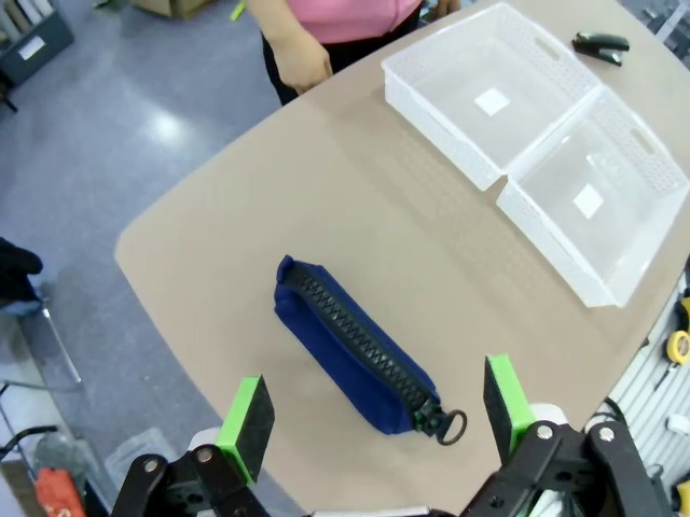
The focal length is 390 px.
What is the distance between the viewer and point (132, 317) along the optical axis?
132.3 cm

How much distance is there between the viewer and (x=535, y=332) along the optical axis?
449 millimetres

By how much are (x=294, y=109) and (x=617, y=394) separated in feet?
2.352

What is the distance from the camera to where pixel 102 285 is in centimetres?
135.1

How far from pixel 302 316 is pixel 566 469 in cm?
36.9

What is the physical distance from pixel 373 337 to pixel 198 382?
0.738 feet

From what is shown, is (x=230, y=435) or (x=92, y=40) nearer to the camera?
(x=230, y=435)

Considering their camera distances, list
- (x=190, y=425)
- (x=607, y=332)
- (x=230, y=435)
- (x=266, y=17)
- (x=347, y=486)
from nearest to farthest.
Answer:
(x=230, y=435) < (x=347, y=486) < (x=607, y=332) < (x=266, y=17) < (x=190, y=425)

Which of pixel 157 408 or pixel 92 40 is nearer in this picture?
pixel 157 408

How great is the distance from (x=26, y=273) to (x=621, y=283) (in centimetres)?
182.5

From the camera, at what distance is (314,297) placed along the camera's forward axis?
36.1 cm

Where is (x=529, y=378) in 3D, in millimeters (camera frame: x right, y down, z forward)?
(225, 140, 434)

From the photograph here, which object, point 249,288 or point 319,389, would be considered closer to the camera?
point 319,389

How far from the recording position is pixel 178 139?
5.033ft

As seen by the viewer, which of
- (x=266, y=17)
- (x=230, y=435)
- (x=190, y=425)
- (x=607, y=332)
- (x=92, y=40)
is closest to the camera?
(x=230, y=435)

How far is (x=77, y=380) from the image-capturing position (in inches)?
49.19

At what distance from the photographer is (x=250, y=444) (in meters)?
0.110

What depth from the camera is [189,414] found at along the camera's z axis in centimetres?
124.1

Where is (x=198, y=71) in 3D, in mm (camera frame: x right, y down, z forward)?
(-716, -932, 1639)

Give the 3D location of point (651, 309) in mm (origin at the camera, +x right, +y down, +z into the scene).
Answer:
(455, 67, 458)

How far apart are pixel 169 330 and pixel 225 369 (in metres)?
0.087

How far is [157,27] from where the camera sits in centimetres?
174.6

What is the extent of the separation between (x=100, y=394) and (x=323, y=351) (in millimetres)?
1298
